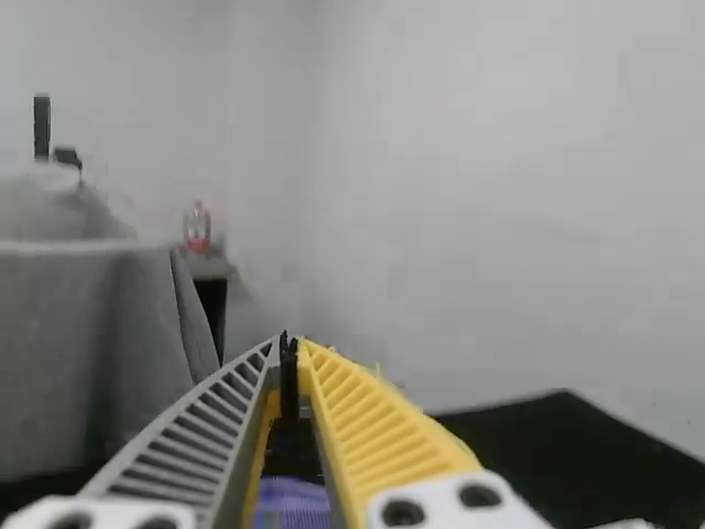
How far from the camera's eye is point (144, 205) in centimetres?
189.0

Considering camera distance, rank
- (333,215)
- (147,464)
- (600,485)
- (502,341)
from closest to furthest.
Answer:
(147,464) < (600,485) < (502,341) < (333,215)

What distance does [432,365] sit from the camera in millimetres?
1134

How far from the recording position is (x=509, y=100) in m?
0.920

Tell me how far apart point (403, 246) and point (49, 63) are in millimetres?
1364

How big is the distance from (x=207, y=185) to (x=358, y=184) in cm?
82.1

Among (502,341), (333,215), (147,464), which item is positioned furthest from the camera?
(333,215)

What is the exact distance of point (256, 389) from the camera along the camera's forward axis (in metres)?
0.108

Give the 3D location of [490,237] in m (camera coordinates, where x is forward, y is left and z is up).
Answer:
(0.966, -0.297, 0.043)

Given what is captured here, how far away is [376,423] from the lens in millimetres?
95

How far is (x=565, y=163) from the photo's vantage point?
32.33 inches

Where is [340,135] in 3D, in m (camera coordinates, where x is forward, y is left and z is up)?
(1.447, -0.009, 0.363)

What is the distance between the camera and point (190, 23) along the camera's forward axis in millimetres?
1825

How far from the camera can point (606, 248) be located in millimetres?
764

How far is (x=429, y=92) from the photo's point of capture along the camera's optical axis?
1109mm

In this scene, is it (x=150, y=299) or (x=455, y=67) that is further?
(x=455, y=67)

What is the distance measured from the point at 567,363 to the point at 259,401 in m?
0.836

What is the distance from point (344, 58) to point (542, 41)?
675mm

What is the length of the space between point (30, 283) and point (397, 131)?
0.869m

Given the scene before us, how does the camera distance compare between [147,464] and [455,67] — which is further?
[455,67]

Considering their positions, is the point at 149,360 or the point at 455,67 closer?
the point at 149,360

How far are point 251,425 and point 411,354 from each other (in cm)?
113.2

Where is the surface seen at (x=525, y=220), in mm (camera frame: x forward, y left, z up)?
(893, -337, 69)
